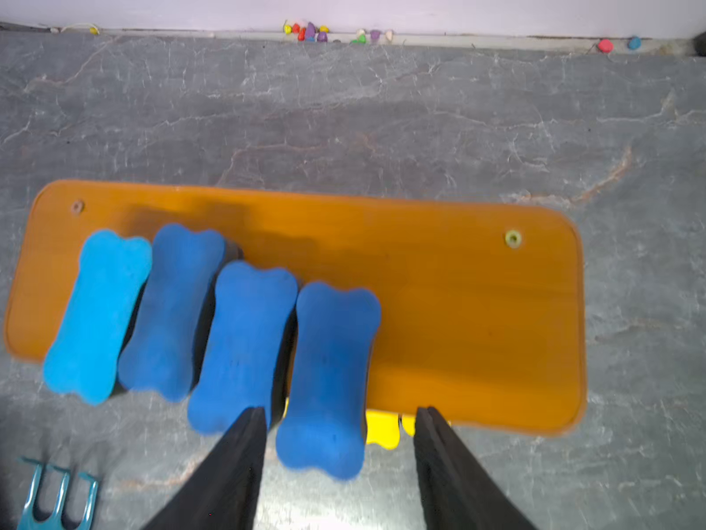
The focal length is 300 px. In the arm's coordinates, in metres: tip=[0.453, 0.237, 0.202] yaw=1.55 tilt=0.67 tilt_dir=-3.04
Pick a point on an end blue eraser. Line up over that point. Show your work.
End blue eraser: at (329, 376)
Going straight down, the gripper lands at: (344, 407)
Error right in the image ≈ -0.006 m
Error up in the image ≈ 0.011 m
Image right, in the arm's axes = (cos(yaw), sin(yaw)) = (cos(1.55), sin(1.55)) = (0.021, 1.000)
Image up, in the arm's axes = (-sin(yaw), cos(yaw)) = (-1.000, 0.021)
Move = error right × image right + error up × image up = -0.006 × (0.021, 1.000) + 0.011 × (-1.000, 0.021) = (-0.011, -0.006) m
New position = tip + move = (0.453, 0.237) + (-0.011, -0.006) = (0.442, 0.231) m
Length of the move = √((-0.011)² + (-0.006)²) = 0.013 m
Already lined up (within 0.02 m)? 0.013 < 0.02, so yes
